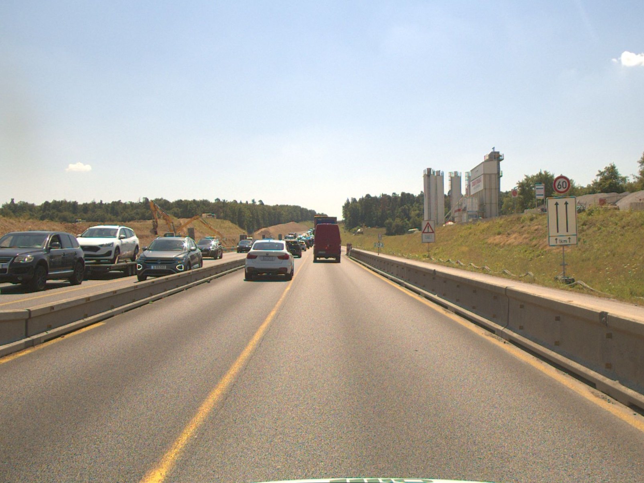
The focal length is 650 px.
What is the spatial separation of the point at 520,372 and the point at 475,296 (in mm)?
5325

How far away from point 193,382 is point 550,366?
4.36 m

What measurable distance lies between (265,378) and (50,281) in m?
14.5

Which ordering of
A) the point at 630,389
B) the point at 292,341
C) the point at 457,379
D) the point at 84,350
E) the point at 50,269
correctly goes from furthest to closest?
1. the point at 50,269
2. the point at 292,341
3. the point at 84,350
4. the point at 457,379
5. the point at 630,389

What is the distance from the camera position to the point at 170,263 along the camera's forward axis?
23696 millimetres

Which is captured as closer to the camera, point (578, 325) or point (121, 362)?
point (578, 325)

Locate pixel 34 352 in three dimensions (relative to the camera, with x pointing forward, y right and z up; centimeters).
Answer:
(893, -387, -142)

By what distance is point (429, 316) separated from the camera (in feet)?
42.9

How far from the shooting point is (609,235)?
116 feet

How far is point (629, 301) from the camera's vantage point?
61.2 feet

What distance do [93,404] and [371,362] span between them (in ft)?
11.2

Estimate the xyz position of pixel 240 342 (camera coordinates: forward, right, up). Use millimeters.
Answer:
(9664, -1198, -1427)

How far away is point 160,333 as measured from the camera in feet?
35.5

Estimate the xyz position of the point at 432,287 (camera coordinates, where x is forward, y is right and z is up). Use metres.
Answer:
(17.61, 3.01, -1.19)

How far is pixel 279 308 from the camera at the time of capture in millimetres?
14785

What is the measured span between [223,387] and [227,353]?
2.00 meters

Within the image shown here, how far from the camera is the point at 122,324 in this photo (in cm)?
1179

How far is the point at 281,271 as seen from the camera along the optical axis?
24047 mm

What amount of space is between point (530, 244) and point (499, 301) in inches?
1353

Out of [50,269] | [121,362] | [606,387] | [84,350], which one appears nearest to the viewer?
[606,387]

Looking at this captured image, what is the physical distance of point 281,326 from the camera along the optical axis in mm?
11637

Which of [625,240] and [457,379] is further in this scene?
[625,240]

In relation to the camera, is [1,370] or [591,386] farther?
[1,370]
